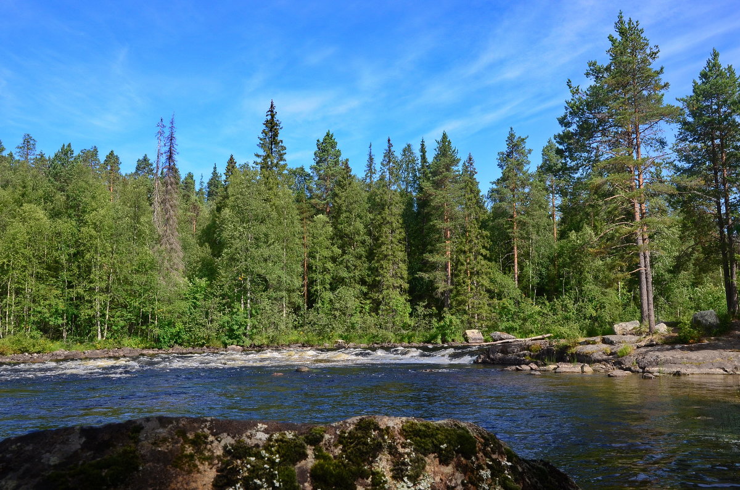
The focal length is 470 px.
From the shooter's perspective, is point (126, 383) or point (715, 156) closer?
point (126, 383)

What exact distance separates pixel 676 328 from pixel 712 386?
11.7 m

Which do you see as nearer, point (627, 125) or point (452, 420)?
point (452, 420)

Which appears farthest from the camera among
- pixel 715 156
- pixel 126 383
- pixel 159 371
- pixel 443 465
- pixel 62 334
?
pixel 62 334

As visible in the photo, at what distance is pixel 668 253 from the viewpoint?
34406 mm

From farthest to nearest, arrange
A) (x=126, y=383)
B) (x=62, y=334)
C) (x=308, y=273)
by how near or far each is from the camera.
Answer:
(x=308, y=273) → (x=62, y=334) → (x=126, y=383)

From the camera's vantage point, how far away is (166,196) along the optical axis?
144ft

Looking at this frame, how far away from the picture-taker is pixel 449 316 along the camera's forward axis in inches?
1528

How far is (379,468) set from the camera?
3.65 metres

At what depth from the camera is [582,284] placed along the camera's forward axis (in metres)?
42.8

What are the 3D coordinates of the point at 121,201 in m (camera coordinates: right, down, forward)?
(-24.10, -4.18, 45.34)

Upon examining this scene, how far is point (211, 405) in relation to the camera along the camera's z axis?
1259cm

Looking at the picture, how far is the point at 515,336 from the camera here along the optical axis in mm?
33531

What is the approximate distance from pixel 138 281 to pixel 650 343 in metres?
33.8

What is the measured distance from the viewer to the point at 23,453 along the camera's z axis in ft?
10.5

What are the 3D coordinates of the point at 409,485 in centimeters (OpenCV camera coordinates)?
(31, 185, 359)

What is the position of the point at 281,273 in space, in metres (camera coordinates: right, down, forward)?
(-7.34, 2.40, 38.84)

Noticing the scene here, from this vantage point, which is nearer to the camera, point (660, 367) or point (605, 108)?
point (660, 367)

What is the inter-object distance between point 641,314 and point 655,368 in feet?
32.8

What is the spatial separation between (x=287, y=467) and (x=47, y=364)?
26.1 m

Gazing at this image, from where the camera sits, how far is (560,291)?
1924 inches

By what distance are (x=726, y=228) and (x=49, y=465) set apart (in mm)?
33258

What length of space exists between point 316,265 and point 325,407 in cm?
3685
